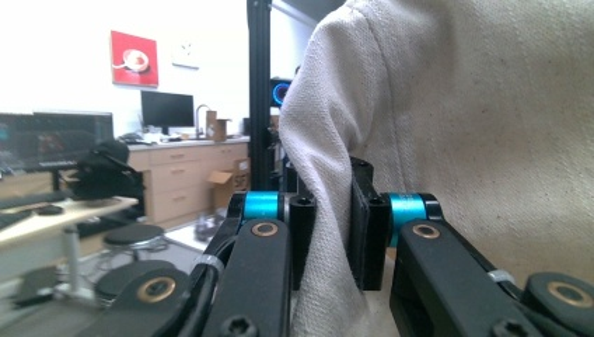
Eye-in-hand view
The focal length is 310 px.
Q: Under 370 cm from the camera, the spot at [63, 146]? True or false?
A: true
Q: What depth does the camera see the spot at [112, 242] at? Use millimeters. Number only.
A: 1665
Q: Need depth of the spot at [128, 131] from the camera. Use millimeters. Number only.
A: 3231
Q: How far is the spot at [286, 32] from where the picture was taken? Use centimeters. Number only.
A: 405.4
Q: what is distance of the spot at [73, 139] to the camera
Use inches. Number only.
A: 67.8
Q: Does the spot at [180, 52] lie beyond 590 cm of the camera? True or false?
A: false
